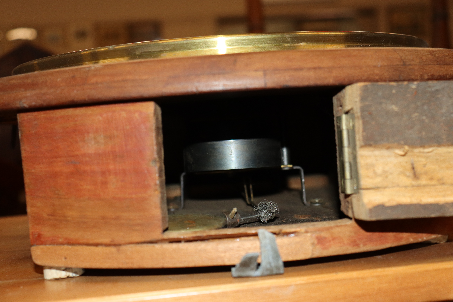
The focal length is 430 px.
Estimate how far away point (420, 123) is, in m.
0.259
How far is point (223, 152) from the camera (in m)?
0.335
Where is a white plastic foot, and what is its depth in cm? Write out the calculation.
Pixel: (61, 272)
Edge pixels: (44, 273), (84, 271)
Size in pixels = √((84 - 44)² + (273 - 271)²) = 40 px
Real size ≈ 2.7 cm
Depth = focal length × real size / size in pixels = 430 × 2.7 / 40 = 29.0 cm
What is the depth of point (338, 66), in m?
0.261
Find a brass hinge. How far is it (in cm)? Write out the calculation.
Pixel: (347, 153)
Edge pixels: (344, 114), (350, 193)
Size in pixels = √((350 - 344)² + (193 - 114)²) = 79 px
Real size ≈ 4.8 cm
Depth = focal length × real size / size in pixels = 430 × 4.8 / 79 = 26.1 cm
